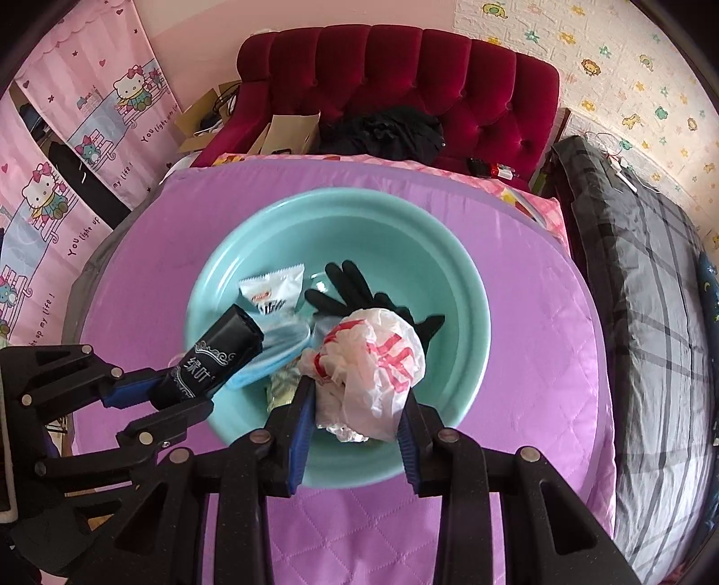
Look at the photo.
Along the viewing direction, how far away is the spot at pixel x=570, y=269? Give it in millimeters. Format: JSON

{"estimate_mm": 303}

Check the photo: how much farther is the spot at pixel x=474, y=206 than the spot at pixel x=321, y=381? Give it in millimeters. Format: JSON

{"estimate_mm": 244}

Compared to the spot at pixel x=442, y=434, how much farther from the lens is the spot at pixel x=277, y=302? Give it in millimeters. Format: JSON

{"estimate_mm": 187}

